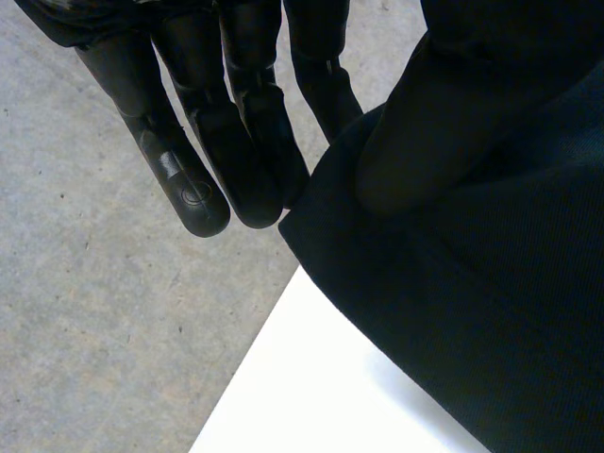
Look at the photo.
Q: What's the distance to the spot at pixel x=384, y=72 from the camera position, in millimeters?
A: Depth: 630 millimeters.
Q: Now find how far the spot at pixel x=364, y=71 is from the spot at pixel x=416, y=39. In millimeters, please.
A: Roughly 130 millimeters.
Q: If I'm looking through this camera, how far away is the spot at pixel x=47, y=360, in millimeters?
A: Estimated at 450 millimeters.
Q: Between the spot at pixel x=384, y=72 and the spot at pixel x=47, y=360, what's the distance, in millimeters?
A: Roughly 649 millimeters in a straight line.
